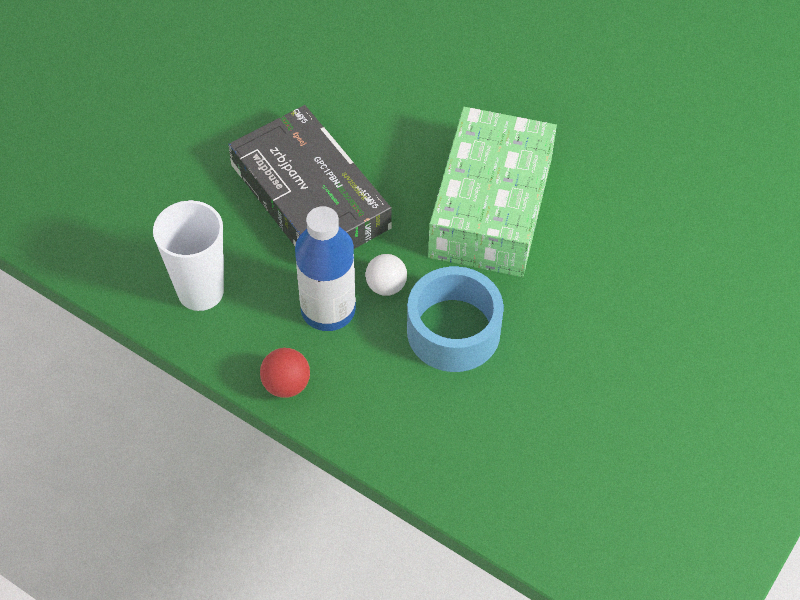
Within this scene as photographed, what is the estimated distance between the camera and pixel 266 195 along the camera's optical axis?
4.971ft

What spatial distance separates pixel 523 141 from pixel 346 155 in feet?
0.622

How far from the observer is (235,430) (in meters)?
2.361

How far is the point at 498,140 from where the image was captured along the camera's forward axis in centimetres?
151.7

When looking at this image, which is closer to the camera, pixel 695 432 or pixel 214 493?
pixel 695 432

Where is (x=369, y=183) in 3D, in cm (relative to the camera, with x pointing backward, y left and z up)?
(-151.6, 3.2, 12.3)

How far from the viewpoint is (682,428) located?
1.407 metres

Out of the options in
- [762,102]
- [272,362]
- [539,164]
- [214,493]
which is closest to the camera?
[272,362]

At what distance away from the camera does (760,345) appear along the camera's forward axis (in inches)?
57.42

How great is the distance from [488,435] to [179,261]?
0.345 metres

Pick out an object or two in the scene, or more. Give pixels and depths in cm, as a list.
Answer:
- box [491, 191]: 148.1 cm

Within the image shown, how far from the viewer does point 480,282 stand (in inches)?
56.67

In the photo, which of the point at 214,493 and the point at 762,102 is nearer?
the point at 762,102

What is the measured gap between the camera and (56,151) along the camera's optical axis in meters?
1.585

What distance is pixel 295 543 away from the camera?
2256 millimetres

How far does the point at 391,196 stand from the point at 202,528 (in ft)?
2.980

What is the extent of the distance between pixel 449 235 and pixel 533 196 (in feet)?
0.317

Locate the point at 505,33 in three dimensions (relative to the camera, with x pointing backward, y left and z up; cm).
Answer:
(-168.4, -12.4, 31.3)
